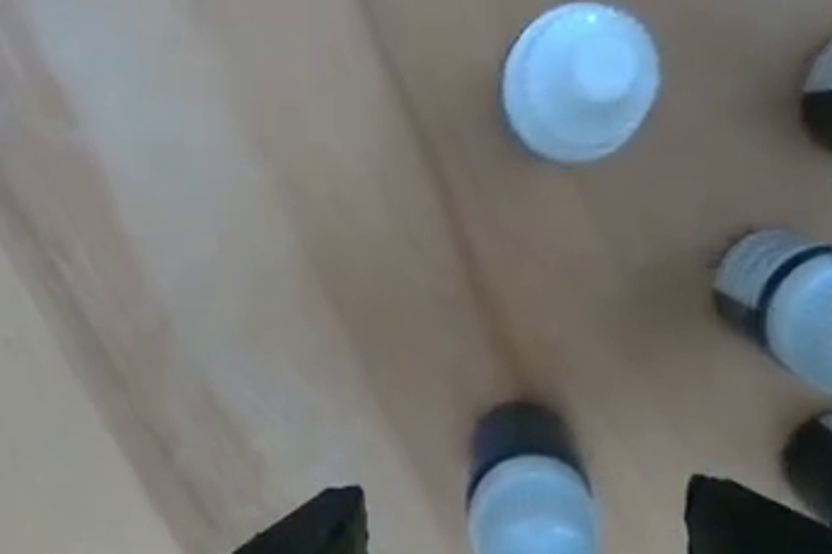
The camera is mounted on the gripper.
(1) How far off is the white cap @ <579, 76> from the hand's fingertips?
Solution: ~57 mm
